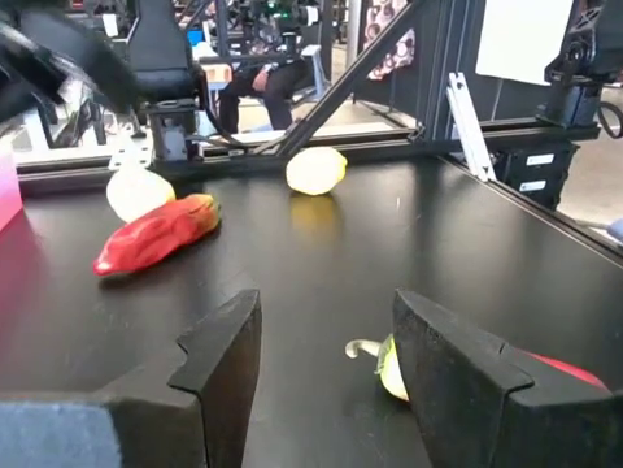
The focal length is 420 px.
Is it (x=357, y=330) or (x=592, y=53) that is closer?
(x=357, y=330)

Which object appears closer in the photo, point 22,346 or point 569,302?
point 22,346

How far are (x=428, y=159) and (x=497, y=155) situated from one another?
125 millimetres

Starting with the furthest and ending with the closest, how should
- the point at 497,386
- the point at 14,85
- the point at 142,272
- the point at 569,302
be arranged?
the point at 142,272 → the point at 569,302 → the point at 14,85 → the point at 497,386

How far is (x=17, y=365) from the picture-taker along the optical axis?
25.2 cm

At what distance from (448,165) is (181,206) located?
35.4 centimetres

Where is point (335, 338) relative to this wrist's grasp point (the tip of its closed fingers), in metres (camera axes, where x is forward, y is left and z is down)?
(0.169, -0.010, 0.049)

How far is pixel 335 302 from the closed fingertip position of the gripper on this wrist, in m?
0.204

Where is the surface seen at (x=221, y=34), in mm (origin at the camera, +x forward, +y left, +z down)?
(1757, 382, -840)

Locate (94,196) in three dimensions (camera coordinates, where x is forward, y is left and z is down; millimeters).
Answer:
(470, 249, -42)

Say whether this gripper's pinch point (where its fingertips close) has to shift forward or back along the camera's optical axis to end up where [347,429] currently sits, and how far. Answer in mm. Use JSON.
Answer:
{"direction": "forward", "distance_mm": 109}

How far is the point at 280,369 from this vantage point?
254 millimetres

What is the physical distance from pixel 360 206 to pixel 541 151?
0.355m

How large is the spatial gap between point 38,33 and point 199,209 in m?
0.223

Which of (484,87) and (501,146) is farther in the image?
(484,87)

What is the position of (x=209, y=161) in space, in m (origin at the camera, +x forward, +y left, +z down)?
(0.523, 0.128, -0.090)

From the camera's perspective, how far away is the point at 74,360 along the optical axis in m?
0.256

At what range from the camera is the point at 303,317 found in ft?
0.968

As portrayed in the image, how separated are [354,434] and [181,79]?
0.404 meters

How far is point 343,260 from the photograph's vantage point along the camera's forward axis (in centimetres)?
36.0

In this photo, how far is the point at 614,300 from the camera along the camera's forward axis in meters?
0.315

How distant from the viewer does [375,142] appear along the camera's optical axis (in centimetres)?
59.0

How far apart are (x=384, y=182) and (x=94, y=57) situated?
0.377 metres

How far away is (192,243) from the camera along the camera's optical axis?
38.2 cm

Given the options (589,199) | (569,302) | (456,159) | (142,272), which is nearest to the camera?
(569,302)

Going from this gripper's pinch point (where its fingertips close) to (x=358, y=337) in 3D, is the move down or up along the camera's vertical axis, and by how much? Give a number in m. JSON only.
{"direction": "down", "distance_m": 0.048}

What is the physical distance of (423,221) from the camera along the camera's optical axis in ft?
1.386
